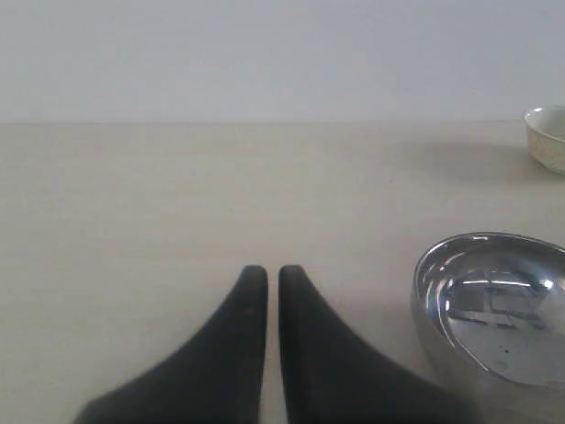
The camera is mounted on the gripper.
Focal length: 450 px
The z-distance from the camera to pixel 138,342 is 13.4 in.
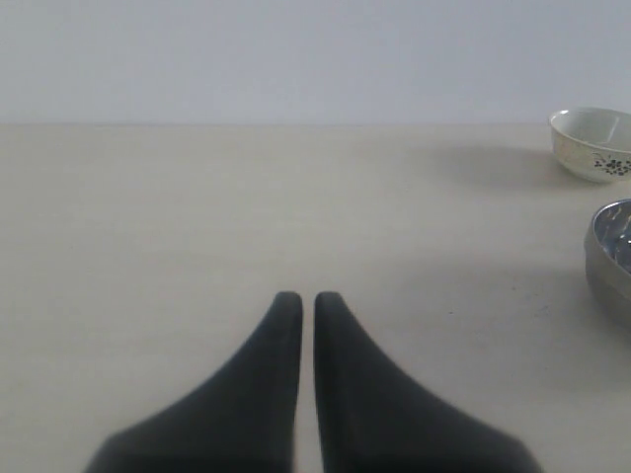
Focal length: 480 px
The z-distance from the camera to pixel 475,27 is 23.6 in.
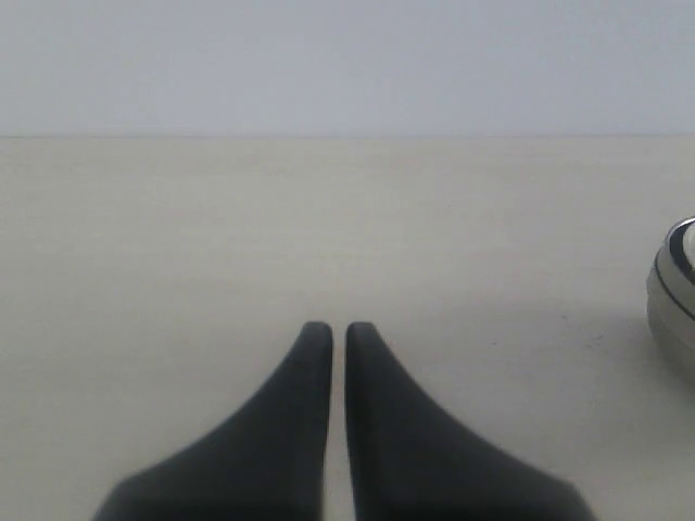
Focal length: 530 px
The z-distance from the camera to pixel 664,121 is 26.7 in.
